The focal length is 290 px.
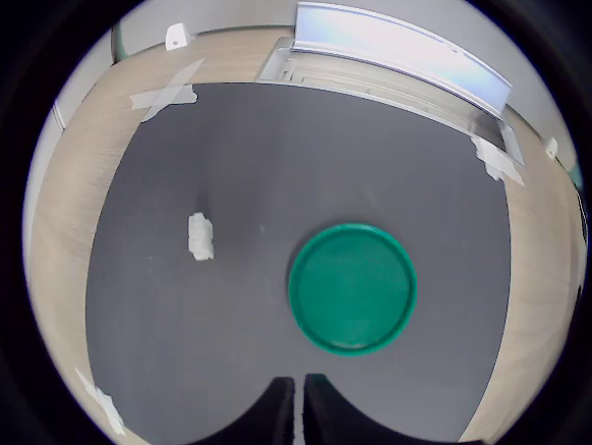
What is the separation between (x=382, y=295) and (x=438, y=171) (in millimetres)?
120

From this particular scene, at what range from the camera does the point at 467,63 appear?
226 mm

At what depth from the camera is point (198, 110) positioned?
237mm

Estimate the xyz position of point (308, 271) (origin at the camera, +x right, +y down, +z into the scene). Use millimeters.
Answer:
(8, 31, 186)

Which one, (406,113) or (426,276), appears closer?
(426,276)

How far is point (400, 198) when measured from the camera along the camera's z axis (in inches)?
8.19

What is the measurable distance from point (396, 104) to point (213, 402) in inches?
12.05

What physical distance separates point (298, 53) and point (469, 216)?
267 millimetres

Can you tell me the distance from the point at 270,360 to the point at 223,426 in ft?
0.248

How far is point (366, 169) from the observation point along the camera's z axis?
21.6cm

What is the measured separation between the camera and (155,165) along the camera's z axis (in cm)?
21.6

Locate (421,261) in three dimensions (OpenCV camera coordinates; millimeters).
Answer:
(91, 28, 191)

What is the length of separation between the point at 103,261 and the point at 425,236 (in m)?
0.270

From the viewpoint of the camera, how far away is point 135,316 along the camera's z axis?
17.3 centimetres

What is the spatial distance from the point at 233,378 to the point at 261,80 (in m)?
0.263

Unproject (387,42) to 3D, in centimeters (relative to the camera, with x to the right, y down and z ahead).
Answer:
(10.6, -22.2, 25.2)

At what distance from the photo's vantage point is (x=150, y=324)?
0.562 ft

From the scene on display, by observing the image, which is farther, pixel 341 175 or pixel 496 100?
pixel 496 100

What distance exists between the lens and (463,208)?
207 millimetres

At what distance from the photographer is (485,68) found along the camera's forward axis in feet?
0.698

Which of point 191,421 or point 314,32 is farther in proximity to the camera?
point 314,32

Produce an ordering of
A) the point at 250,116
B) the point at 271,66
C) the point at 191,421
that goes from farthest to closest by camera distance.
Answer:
the point at 271,66, the point at 250,116, the point at 191,421

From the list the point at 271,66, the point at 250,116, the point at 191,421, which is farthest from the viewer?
the point at 271,66
